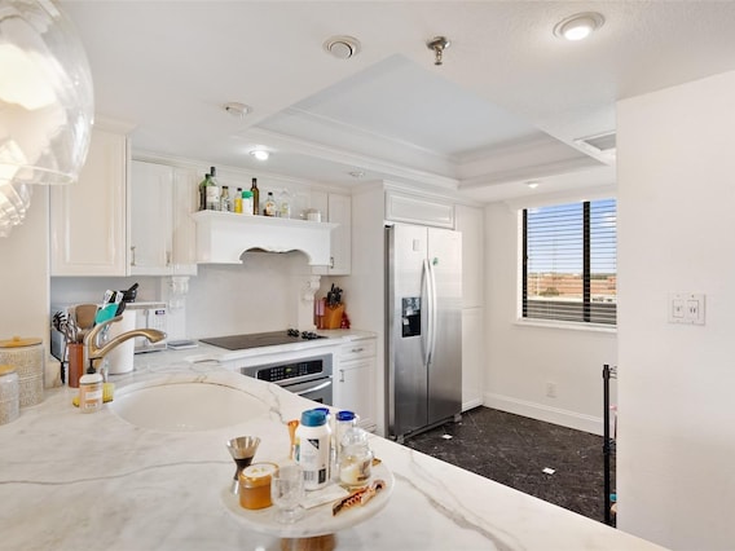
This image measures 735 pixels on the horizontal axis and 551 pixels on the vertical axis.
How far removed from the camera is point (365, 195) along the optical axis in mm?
3588

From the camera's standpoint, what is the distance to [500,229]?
167 inches

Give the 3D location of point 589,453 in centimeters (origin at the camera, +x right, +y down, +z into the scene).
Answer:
(170, 136, 318)

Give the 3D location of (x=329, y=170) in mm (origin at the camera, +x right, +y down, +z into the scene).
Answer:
(-282, -783, 3105)

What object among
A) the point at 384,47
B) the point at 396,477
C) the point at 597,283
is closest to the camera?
the point at 396,477

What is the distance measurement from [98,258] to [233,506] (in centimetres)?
191

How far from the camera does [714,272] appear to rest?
161 cm

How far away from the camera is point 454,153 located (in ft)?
12.2

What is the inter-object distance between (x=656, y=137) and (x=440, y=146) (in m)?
1.93

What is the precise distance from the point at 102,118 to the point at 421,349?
268 cm

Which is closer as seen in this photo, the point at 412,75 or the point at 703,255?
the point at 703,255

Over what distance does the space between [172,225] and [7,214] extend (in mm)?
1480

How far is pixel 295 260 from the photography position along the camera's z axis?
12.0ft

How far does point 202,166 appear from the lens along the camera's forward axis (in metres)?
2.92

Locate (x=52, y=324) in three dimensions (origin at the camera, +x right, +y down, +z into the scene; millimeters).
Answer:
(-1465, 226, 1962)

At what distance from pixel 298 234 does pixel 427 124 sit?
49.7 inches

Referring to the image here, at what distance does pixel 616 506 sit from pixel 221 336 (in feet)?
8.90

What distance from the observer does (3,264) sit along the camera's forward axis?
1.75 metres

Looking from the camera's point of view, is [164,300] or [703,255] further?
[164,300]

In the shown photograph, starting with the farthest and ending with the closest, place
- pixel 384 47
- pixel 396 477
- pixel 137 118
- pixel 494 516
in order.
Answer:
1. pixel 137 118
2. pixel 384 47
3. pixel 396 477
4. pixel 494 516

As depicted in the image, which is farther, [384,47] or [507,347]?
[507,347]

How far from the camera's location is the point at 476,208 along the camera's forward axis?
14.1 feet

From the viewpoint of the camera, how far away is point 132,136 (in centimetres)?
237
